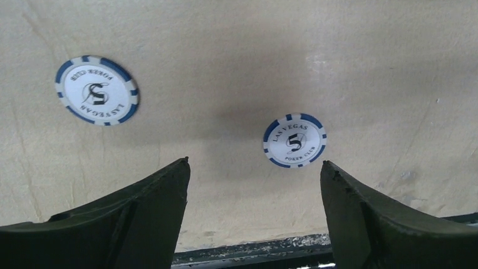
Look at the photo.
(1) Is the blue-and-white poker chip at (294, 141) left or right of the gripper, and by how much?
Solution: 24 millimeters right
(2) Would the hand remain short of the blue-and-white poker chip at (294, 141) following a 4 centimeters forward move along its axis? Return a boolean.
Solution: False
